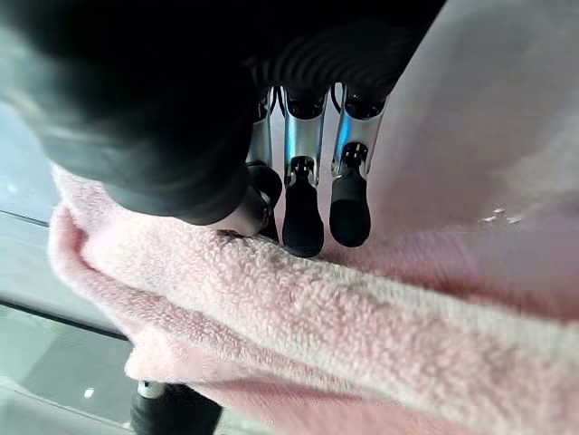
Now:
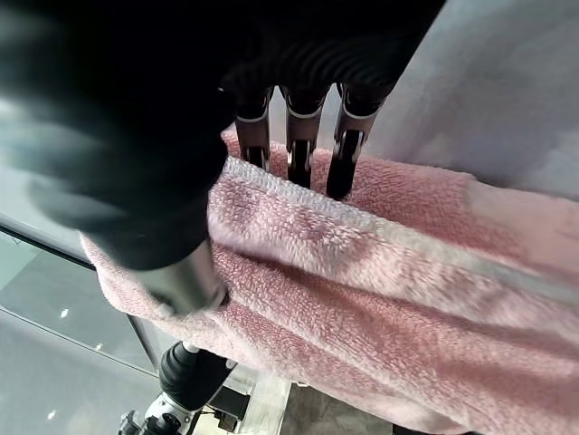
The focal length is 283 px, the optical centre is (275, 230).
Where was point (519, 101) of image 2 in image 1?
[474, 122]
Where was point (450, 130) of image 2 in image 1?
[420, 156]
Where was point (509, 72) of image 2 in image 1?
[458, 101]
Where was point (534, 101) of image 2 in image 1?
[486, 119]
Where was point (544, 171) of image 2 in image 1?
[515, 177]
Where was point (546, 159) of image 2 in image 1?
[514, 167]
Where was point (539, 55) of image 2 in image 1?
[480, 82]
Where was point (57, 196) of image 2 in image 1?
moved
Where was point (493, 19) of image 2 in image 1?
[432, 62]
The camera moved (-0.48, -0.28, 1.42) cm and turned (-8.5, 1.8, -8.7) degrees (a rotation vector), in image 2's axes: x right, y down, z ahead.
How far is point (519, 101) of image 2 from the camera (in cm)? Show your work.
Match in image 1: (474, 122)
Lens distortion: small
Corrected for the turn = (474, 122) rotated by (8.5, -1.8, 8.7) degrees = (490, 107)
Disparity in x = 490 - 519 = -29 px
Pixels from centre = 490 - 275 = 215 px
Depth = (focal length × move right - pixels from centre × move ahead) / disparity = (283 × (-0.48) - 215 × 1.42) / (-29) = (-135.84 - 305.3) / (-29) = -441.14 / (-29) = 15.2 cm
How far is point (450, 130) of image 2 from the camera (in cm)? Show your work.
Match in image 1: (420, 156)
Lens distortion: small
Corrected for the turn = (420, 156) rotated by (8.5, -1.8, 8.7) degrees = (428, 134)
Disparity in x = 428 - 450 = -22 px
Pixels from centre = 428 - 275 = 153 px
Depth = (focal length × move right - pixels from centre × move ahead) / disparity = (283 × (-0.48) - 153 × 1.42) / (-22) = (-135.84 - 217.26) / (-22) = -353.1 / (-22) = 16.1 cm
